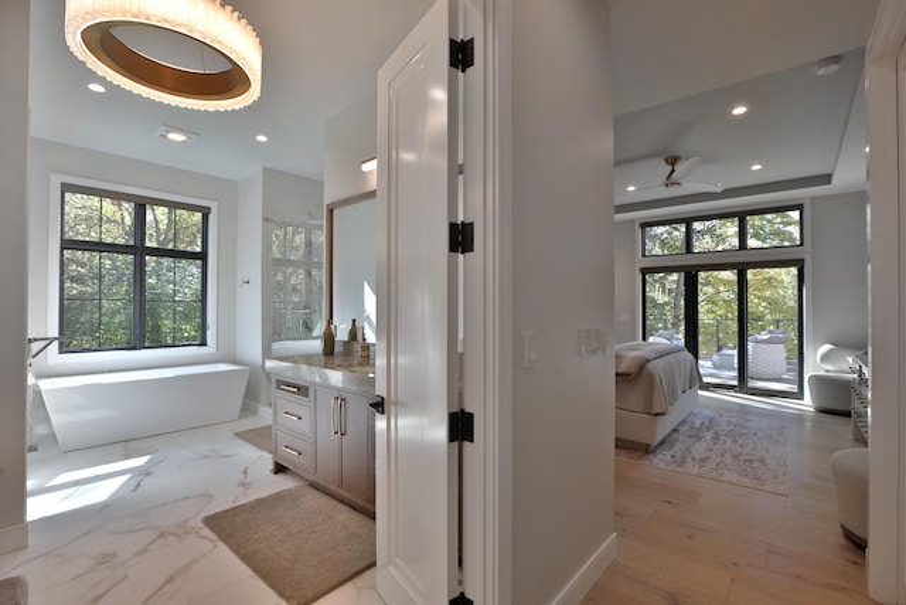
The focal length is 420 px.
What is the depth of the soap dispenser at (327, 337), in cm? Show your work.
Edges: (328, 319), (328, 356)
True span: about 29.2 cm
Apparent span = 356 - 319 = 37 px
Distance = focal length * true span / apparent span = 420 * 29.2 / 37 = 331.5 cm
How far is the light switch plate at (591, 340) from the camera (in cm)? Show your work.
Edges: (578, 342), (607, 342)
True span: about 13.1 cm
Apparent span = 607 - 578 = 29 px
Distance = focal length * true span / apparent span = 420 * 13.1 / 29 = 189.7 cm
